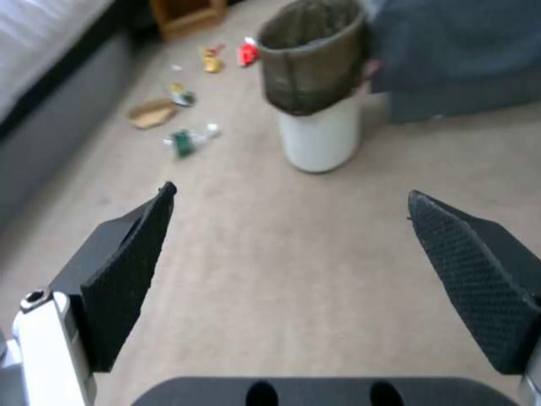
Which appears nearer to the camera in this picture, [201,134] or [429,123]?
[429,123]

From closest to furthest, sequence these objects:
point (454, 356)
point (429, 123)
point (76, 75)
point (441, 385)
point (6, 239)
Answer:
1. point (441, 385)
2. point (454, 356)
3. point (429, 123)
4. point (6, 239)
5. point (76, 75)

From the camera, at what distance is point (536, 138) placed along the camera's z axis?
60.4cm

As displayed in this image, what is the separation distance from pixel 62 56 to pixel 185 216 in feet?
2.793

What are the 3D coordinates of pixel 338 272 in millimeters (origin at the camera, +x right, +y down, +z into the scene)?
(131, 102, 530)

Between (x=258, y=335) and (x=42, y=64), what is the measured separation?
1.088 metres

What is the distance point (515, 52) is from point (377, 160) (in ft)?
1.060

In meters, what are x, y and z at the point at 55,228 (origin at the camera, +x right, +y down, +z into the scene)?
(-0.684, 0.060, 0.851)

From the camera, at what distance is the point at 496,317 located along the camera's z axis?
75 mm

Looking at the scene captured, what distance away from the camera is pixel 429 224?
10.4 centimetres

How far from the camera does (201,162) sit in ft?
2.853

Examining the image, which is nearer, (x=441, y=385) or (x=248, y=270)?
(x=441, y=385)

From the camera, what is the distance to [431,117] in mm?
728

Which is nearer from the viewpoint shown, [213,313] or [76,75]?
[213,313]

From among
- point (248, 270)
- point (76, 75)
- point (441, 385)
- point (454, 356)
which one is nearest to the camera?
point (441, 385)

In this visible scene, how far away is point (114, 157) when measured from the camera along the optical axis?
3.386 feet

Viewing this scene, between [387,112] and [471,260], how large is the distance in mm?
788

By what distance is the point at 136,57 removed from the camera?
171.8 centimetres

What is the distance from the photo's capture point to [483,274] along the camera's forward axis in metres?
0.079

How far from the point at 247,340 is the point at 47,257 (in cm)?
67.0

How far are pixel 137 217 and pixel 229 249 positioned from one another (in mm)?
546

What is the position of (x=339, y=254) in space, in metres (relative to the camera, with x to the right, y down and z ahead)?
(0.138, 0.078, 0.553)

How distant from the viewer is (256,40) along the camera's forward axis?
627 mm
